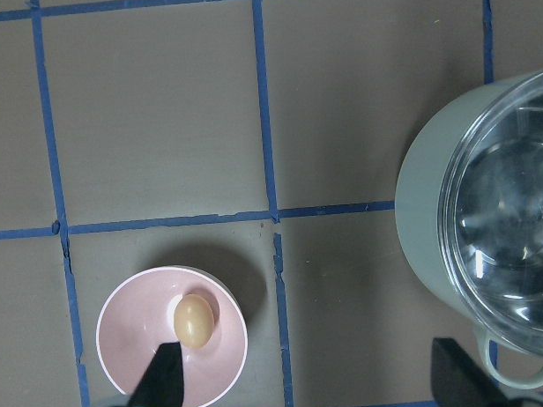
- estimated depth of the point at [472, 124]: 12.6 in
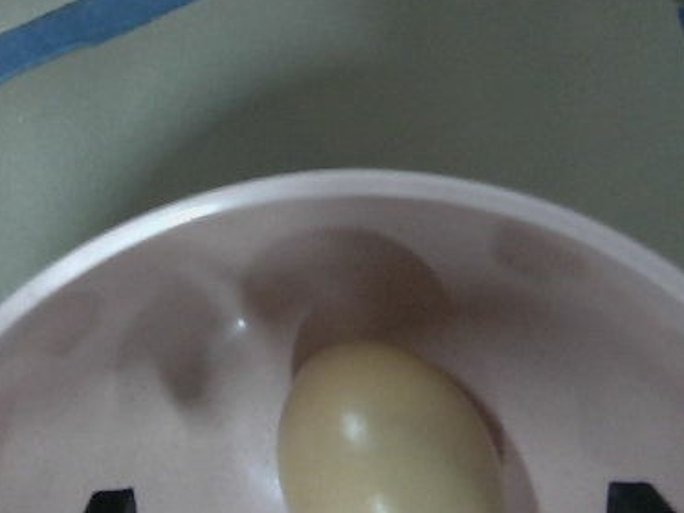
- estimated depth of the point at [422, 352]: 7.3 in
